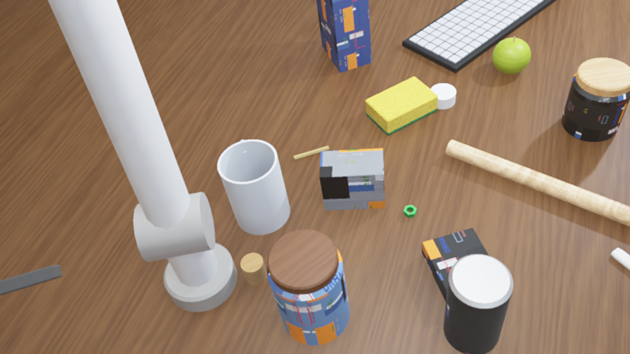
1. What's the as-the-crow-flies distance from the cylinder near [254, 269] to the can near [477, 303]? Reply in plain English.
About 29.6 cm, straight-line.
2. The mug near [259, 196] from the box near [352, 179], distance? Reply in plain English.
Best guess: 13.1 cm.
3. Give me the difference in range between the spot at pixel [576, 33] and the mug near [259, 196], the first being farther. Reply in plain English.
Just about 28.6 cm.
4. Of the spot at pixel [473, 5] and the can near [477, 303], which sits deeper in the scene? Reply in plain English.
The farther one is the spot at pixel [473, 5].
5. what is distance of the box near [352, 179] to the camera
Reply in plain English.
77.2 cm.
6. Between the spot at pixel [508, 61] and the spot at pixel [437, 139], what's the distance? Reply in plain English.
It's about 19.4 cm.
7. Report the depth value at the cylinder near [254, 269]. Reply in plain English.
Looks like 73.4 cm.
8. The spot at pixel [197, 239] closer than the spot at pixel [131, 9]? (Y/N)
Y
